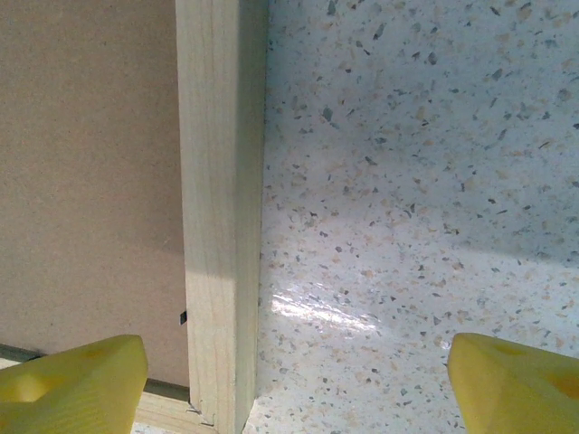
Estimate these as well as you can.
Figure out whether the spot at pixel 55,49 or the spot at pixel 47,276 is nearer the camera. spot at pixel 55,49
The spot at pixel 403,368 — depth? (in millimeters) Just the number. 136
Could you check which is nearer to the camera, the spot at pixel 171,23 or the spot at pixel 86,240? spot at pixel 171,23
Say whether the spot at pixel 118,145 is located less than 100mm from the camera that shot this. no
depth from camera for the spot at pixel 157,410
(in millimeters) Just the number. 145
